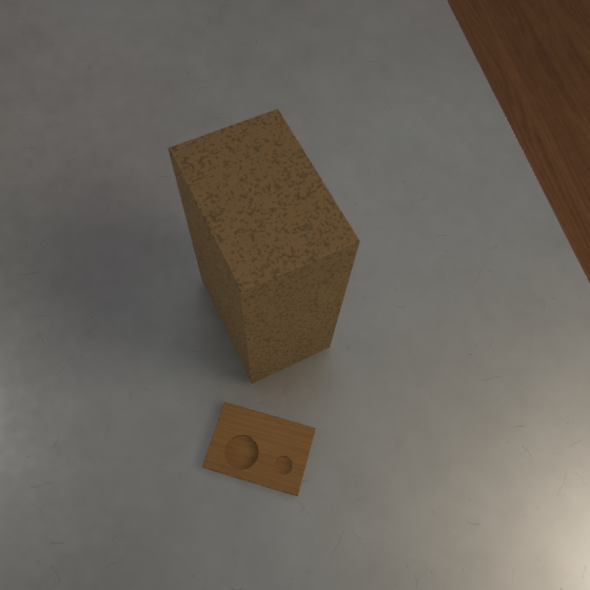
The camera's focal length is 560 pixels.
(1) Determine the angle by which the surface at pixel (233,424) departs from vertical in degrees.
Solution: 90 deg
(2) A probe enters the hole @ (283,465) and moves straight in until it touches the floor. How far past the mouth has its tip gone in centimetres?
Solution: 0.4 centimetres
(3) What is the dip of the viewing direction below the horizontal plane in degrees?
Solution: 65 deg
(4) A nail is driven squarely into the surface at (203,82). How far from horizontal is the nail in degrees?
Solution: 90 deg
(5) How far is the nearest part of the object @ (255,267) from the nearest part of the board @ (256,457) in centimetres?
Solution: 2.7 centimetres
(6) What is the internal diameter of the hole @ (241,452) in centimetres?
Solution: 3.3 centimetres
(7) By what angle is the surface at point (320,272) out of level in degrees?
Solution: 90 deg
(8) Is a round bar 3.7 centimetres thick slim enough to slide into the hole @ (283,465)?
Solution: No
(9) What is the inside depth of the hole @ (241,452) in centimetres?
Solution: 0.6 centimetres
